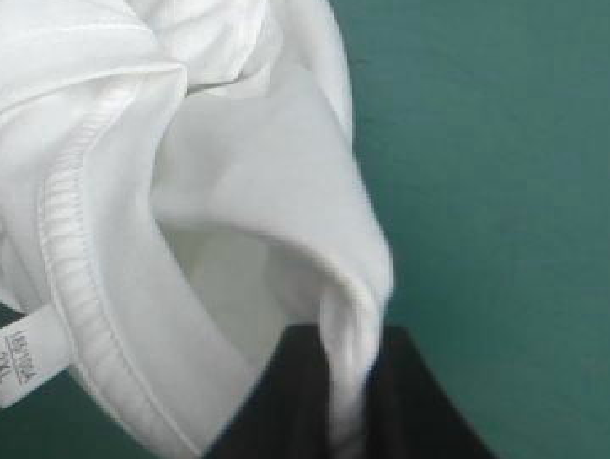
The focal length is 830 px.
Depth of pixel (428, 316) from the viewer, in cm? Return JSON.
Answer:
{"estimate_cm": 29.4}
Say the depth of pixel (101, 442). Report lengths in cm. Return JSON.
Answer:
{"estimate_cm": 30.2}
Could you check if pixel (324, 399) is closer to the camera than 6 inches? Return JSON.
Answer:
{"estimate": true}
